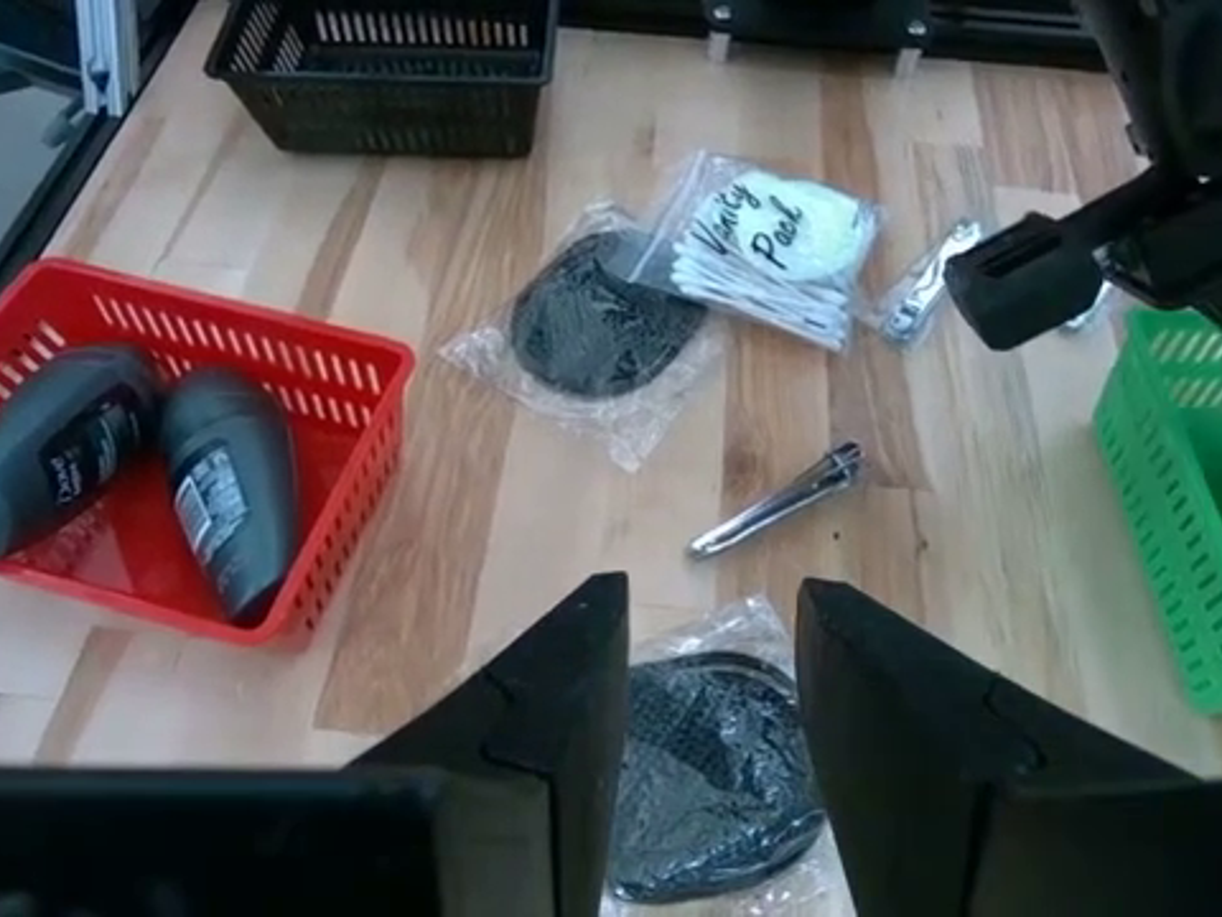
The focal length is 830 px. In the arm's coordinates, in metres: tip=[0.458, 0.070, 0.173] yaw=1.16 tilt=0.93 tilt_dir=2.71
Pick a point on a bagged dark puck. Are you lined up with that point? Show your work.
Bagged dark puck: at (711, 752)
Where the gripper would land, going straight down: (653, 825)
Offset right in the image: about 0.019 m
Offset up in the image: about 0.022 m
Image right, in the arm's axes = (cos(yaw), sin(yaw)) = (cos(1.16), sin(1.16)) = (0.399, 0.917)
Image up, in the arm's axes = (-sin(yaw), cos(yaw)) = (-0.917, 0.399)
Move = offset right * image right + offset up * image up = 0.019 * (0.399, 0.917) + 0.022 * (-0.917, 0.399) = (-0.013, 0.026) m
New position = tip + move = (0.458, 0.070) + (-0.013, 0.026) = (0.445, 0.096) m
Length of the move = sqrt((-0.013)^2 + 0.026^2) = 0.029 m
Lined up (within 0.02 m)? 0.029 >= 0.02, so no
